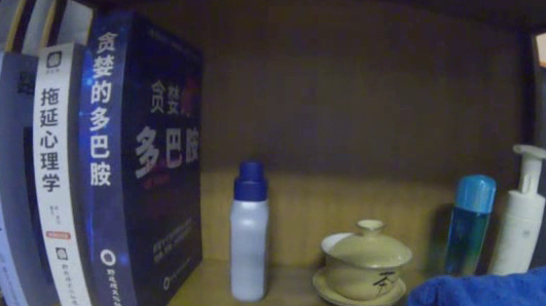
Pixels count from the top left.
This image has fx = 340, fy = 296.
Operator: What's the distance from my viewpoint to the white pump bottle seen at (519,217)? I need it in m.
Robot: 0.267
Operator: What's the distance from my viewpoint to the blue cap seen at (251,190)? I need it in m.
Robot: 0.282
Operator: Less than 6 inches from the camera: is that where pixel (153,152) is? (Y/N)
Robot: N
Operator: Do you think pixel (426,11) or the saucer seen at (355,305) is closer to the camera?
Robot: saucer seen at (355,305)
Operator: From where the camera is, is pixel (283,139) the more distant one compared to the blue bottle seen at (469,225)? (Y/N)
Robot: Y
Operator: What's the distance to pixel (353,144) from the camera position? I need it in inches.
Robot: 14.3
